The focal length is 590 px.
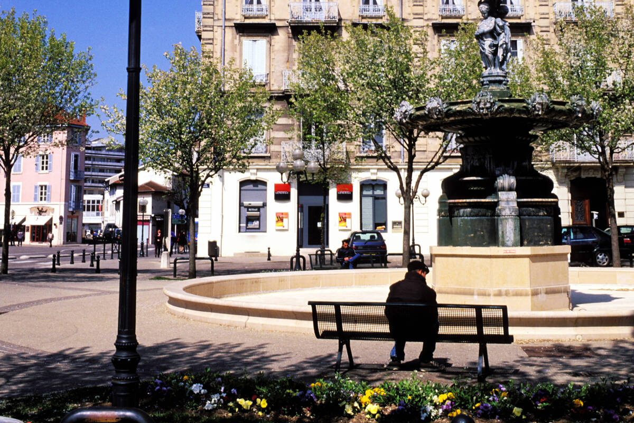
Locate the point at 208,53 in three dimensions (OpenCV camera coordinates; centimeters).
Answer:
(-428, -625, 2347)

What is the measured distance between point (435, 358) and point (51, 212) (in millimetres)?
67909

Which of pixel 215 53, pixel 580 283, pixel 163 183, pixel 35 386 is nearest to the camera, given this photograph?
pixel 35 386

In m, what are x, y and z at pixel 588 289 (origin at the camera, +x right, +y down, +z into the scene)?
(6.23, 1.79, 13.60)

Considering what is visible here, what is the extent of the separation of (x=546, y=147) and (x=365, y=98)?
9.53m

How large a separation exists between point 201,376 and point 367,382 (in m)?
1.64

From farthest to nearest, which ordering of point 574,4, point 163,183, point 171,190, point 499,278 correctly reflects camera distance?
point 163,183 → point 171,190 → point 574,4 → point 499,278

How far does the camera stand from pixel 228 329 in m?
9.21

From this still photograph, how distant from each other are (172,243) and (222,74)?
2395 centimetres

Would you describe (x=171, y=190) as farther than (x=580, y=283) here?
Yes

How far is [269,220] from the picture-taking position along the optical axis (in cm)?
3422

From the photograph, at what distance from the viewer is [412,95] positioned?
2220cm

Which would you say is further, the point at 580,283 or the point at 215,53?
the point at 215,53

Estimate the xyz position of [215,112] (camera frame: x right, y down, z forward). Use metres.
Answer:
(-3.46, -3.37, 20.14)

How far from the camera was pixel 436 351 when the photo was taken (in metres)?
7.45

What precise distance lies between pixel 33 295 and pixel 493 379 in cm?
1257

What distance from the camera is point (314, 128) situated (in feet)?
107

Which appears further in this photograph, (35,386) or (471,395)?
(35,386)

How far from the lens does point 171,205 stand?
6725 cm

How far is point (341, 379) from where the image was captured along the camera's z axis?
5.30m

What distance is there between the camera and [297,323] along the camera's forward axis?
8.73 meters

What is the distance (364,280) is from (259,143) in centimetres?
1981

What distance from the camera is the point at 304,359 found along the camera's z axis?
6984mm
